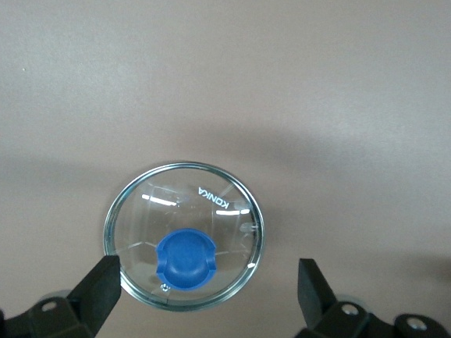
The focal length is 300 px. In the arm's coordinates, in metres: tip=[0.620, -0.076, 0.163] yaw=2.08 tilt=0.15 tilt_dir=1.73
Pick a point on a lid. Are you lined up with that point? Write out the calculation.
Lid: at (182, 211)
Spot straight below the gripper: (198, 197)
Error right in the picture ≈ -0.018 m
Error up in the picture ≈ -0.015 m
Picture right, in the arm's axes = (cos(yaw), sin(yaw)) = (cos(2.08), sin(2.08)) = (-0.487, 0.873)
Picture up, in the arm's axes = (-sin(yaw), cos(yaw)) = (-0.873, -0.487)
Move = error right · picture right + error up · picture up = -0.018 · (-0.487, 0.873) + (-0.015) · (-0.873, -0.487) = (0.022, -0.008) m
New position = tip + move = (0.620, -0.076) + (0.022, -0.008) = (0.642, -0.084) m
Distance to move = √(0.022² + (-0.008)²) = 0.023 m
Lined up (within 0.02 m)? 0.023 ≥ 0.02, so no
